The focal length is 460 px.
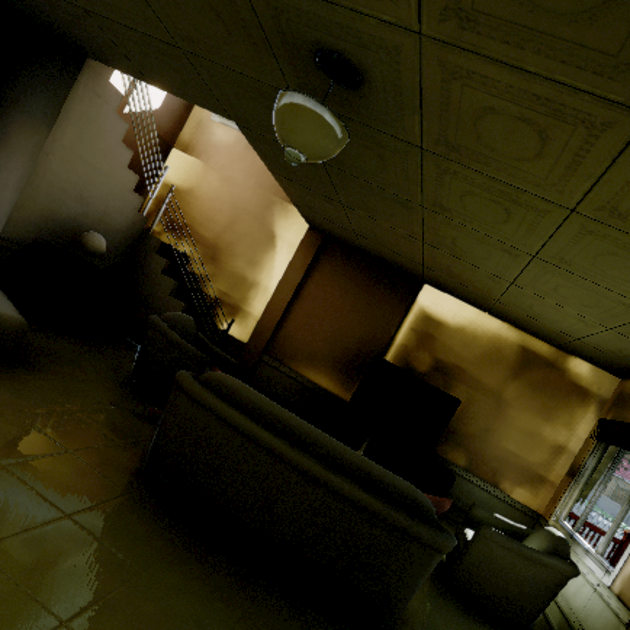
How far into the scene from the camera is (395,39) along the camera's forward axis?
2.28 metres

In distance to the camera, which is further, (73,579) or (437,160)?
(437,160)

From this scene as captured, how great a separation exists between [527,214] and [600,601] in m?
3.34

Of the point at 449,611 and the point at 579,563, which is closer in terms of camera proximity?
the point at 449,611

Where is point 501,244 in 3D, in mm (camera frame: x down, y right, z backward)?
(-566, 1553, -3938)

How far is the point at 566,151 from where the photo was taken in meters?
2.36

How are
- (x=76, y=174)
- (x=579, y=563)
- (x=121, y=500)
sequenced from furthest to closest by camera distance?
1. (x=76, y=174)
2. (x=579, y=563)
3. (x=121, y=500)

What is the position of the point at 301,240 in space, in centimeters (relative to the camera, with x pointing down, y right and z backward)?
(-114, -22, -744)

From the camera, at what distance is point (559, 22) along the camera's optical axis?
1.73 metres

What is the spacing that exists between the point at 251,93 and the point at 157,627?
3.57 meters

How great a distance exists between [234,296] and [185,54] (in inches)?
167

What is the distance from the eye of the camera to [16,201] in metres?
5.09

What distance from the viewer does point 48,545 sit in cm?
204

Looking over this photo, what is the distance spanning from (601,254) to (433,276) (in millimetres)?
3111

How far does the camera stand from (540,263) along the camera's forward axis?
3872 mm

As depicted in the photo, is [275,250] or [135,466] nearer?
[135,466]

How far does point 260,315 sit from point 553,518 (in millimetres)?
4979

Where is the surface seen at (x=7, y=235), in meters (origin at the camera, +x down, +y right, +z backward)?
(-0.84, -3.35, -5.17)

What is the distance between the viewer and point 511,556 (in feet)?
12.2

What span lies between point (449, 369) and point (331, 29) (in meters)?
5.10

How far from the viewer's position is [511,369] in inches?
255

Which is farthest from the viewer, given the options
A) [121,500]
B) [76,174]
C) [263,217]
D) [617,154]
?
[263,217]

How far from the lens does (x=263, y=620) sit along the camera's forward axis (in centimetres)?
226
